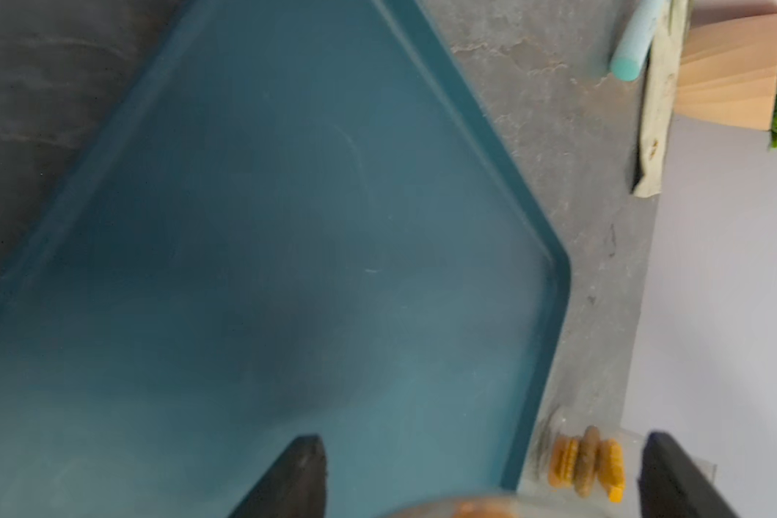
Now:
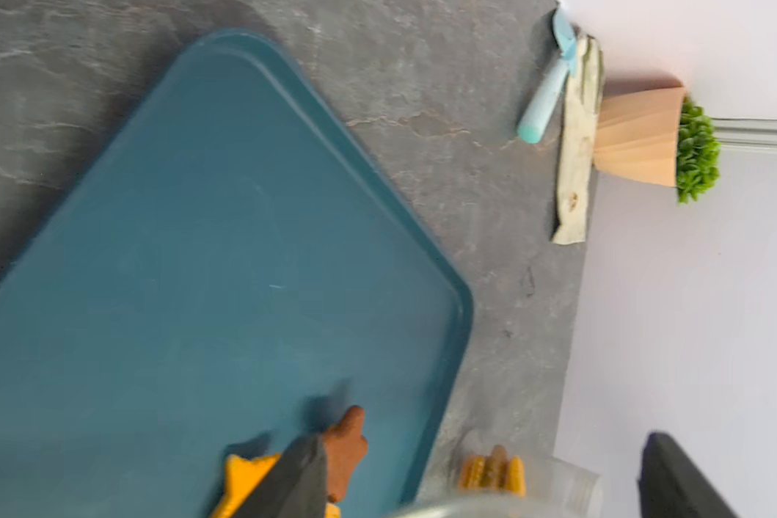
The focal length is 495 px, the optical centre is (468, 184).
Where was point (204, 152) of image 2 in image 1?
[280, 89]
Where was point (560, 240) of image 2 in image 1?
[641, 192]
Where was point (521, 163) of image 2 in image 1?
[610, 105]
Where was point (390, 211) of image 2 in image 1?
[492, 166]
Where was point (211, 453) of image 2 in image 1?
hidden
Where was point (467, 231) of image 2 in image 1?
[561, 186]
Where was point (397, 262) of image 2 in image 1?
[496, 228]
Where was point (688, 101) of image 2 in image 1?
out of view
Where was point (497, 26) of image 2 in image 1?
out of view
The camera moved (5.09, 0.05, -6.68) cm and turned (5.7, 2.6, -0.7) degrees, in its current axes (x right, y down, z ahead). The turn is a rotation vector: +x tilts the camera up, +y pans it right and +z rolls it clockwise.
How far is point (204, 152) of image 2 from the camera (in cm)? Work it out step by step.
In image 1: (280, 89)
Lens distortion: small
Without the rotation = (280, 89) rotated by (-5.7, -2.6, 0.7) degrees = (258, 136)
Shift in x = 258 - 204 = 54 px
Pixels from centre = 258 - 468 = -210 px
Depth = (focal length * move right - pixels from centre * move ahead) / shift = (495 * 5.09 - (-210) * (-6.68)) / 54 = (2519.55 - 1402.8) / 54 = 1116.75 / 54 = 20.7 cm
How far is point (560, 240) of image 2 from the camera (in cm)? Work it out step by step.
In image 1: (641, 192)
Lens distortion: small
Without the rotation = (641, 192) rotated by (-5.7, -2.6, 0.7) degrees = (617, 243)
Shift in x = 617 - 560 = 57 px
Pixels from centre = 617 - 468 = 149 px
Depth = (focal length * move right - pixels from centre * move ahead) / shift = (495 * 5.09 - 149 * (-6.68)) / 57 = (2519.55 - (-995.32)) / 57 = 3514.87 / 57 = 61.7 cm
